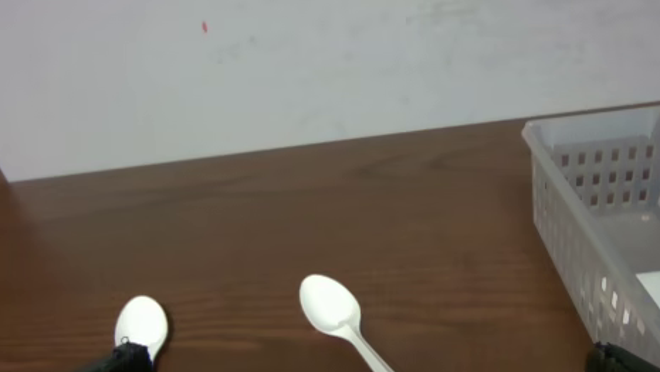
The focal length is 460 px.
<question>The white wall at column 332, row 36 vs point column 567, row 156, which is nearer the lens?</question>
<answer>point column 567, row 156</answer>
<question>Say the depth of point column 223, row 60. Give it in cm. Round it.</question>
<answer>about 56 cm</answer>
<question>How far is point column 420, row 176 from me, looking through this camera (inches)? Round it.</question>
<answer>about 19 in</answer>
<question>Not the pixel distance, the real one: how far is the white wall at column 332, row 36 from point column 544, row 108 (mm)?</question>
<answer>about 275 mm</answer>
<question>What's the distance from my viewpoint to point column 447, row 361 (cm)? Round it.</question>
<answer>about 28 cm</answer>
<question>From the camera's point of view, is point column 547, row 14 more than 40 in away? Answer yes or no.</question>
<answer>no</answer>
